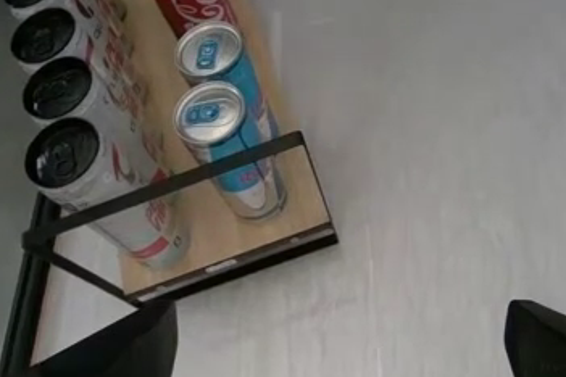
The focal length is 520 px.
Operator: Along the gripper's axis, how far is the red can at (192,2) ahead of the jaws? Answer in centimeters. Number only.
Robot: 41.4
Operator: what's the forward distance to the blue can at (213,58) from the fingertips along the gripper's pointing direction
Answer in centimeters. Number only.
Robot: 30.6
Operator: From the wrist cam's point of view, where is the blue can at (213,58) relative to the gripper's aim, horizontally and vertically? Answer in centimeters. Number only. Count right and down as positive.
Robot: [-6.6, -4.3]
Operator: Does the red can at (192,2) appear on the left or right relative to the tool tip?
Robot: left
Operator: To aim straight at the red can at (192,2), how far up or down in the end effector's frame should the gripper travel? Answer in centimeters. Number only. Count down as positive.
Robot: -8.9
